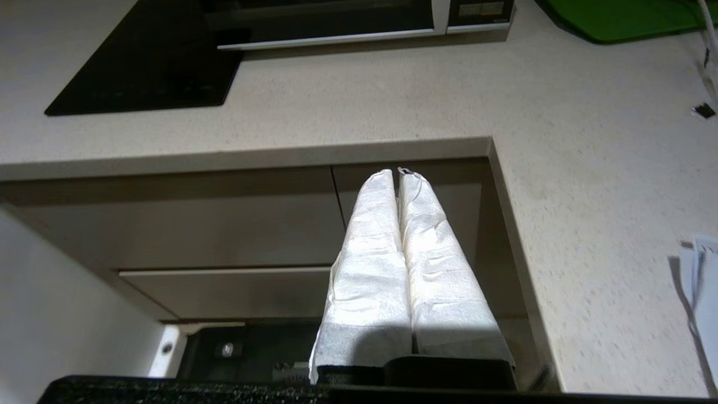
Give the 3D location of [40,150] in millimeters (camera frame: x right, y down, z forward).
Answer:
(-522, -88, 577)

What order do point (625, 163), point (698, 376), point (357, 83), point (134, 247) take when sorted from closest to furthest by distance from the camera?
1. point (698, 376)
2. point (625, 163)
3. point (357, 83)
4. point (134, 247)

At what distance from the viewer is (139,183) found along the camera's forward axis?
587mm

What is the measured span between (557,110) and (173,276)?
2.904 ft

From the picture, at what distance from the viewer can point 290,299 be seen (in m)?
0.974

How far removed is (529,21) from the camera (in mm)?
606

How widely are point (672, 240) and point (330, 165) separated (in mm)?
408

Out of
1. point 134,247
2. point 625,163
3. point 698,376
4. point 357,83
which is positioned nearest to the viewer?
point 698,376

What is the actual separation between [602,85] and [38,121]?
3.011 feet

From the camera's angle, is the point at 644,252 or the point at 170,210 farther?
the point at 170,210

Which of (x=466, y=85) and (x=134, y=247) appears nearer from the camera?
(x=466, y=85)

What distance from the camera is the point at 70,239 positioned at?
2.456 ft

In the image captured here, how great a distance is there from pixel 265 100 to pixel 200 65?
18.6cm

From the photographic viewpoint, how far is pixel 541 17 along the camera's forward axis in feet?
1.994

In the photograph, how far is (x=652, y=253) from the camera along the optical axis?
1.159ft

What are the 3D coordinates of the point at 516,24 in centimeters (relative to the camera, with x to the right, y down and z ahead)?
(26.3, -30.5, 60.4)

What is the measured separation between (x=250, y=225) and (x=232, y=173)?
0.157 meters

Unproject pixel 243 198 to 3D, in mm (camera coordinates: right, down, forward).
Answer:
(-203, -9, 617)

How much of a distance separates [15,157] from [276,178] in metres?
0.429

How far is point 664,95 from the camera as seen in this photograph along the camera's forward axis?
1.542ft

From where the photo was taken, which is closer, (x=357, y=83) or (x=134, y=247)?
(x=357, y=83)

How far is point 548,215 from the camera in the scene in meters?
0.392

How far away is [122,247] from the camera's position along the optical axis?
2.548ft
